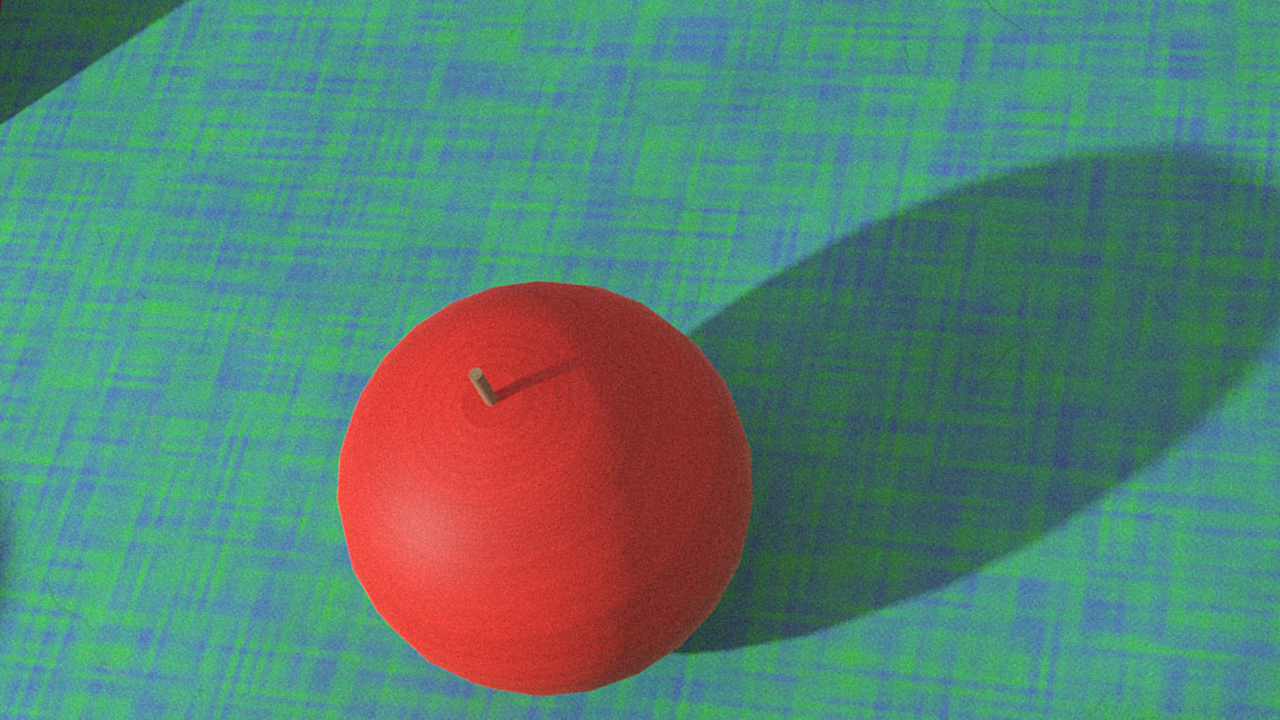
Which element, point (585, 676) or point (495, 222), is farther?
point (495, 222)

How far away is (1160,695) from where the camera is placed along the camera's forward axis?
0.44 meters

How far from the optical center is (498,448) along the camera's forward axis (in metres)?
0.41

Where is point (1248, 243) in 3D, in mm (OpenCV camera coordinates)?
(129, -25, 481)

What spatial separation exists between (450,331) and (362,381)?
90 mm

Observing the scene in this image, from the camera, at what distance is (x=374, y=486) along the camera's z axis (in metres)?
0.42

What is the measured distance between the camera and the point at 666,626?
16.83 inches

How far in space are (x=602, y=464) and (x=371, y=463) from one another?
0.04 m

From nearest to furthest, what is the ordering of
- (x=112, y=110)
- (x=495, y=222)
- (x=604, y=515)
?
1. (x=604, y=515)
2. (x=495, y=222)
3. (x=112, y=110)

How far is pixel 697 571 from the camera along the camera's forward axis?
0.42 meters

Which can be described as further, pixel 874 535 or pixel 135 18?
pixel 135 18

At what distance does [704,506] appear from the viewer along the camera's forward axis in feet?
1.39

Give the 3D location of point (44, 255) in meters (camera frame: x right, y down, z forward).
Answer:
(-0.146, -0.026, 0.556)

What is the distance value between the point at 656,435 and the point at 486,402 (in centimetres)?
3.2

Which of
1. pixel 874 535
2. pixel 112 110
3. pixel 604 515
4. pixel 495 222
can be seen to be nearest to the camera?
pixel 604 515

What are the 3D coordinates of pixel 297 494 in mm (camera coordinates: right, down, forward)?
(-76, 30, 506)

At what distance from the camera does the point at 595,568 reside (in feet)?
1.35

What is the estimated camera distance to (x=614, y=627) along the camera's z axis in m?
0.42

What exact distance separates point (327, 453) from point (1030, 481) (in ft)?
0.51

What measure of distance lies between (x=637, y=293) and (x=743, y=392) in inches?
1.45

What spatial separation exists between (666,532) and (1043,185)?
137mm

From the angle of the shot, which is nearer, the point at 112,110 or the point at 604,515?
the point at 604,515

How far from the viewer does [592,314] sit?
1.409 feet
